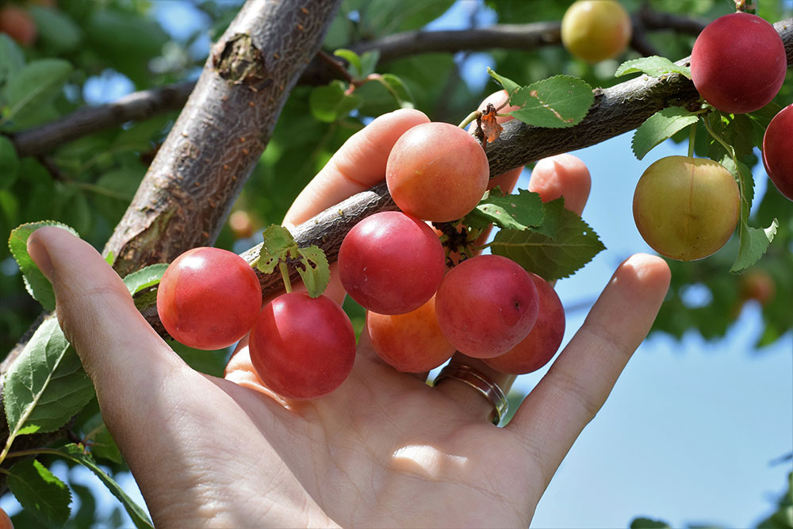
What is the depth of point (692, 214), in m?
0.34
